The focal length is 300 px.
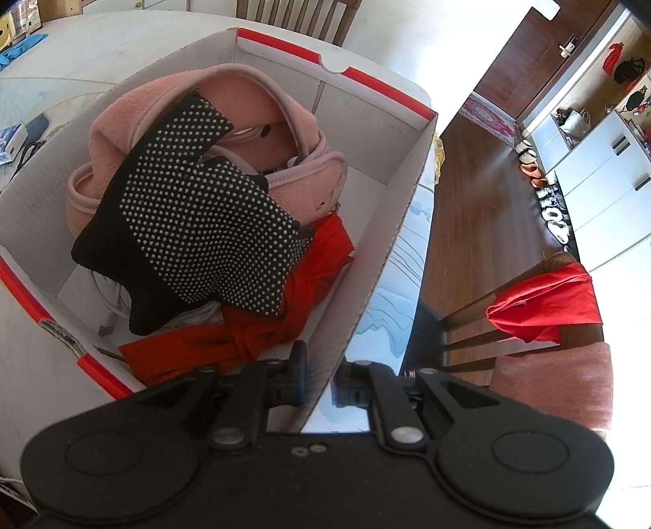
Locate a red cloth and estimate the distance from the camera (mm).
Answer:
(317,260), 215 mm

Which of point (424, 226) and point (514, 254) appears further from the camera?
point (514, 254)

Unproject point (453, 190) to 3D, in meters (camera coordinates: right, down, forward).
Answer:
(0.720, -0.470, 1.474)

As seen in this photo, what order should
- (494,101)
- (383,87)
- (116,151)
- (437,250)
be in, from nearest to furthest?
(116,151), (383,87), (437,250), (494,101)

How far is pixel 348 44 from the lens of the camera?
0.95m

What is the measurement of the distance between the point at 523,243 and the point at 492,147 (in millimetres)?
865

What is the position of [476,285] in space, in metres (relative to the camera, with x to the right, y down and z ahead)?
(0.713, 0.033, 1.249)

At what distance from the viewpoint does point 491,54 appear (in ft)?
2.53

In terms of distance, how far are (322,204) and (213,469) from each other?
196mm

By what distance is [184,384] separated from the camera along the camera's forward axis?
0.08 metres

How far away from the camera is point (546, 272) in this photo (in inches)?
15.24

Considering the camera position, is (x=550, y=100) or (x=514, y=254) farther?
(x=550, y=100)

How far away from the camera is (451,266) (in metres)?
1.25

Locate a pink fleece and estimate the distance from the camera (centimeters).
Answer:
(122, 130), 11.9 centimeters

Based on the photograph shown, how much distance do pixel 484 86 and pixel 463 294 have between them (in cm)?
219.9

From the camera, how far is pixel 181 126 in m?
0.12

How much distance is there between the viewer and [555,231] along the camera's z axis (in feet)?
5.19

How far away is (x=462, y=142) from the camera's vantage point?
68.23 inches
